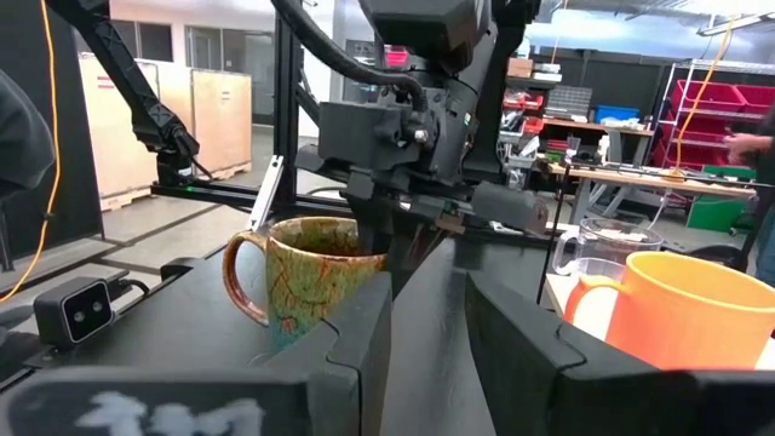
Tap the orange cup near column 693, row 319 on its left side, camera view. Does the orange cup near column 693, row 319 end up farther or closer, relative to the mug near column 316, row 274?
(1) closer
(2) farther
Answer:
2
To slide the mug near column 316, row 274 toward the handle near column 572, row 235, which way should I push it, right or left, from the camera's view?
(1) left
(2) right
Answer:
2
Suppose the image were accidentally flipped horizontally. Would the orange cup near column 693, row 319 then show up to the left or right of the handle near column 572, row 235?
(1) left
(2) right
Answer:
1
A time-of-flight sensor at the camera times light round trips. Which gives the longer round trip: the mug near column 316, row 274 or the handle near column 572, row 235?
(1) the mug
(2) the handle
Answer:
2
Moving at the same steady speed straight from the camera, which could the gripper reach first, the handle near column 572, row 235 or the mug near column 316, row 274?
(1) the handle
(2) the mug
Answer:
2
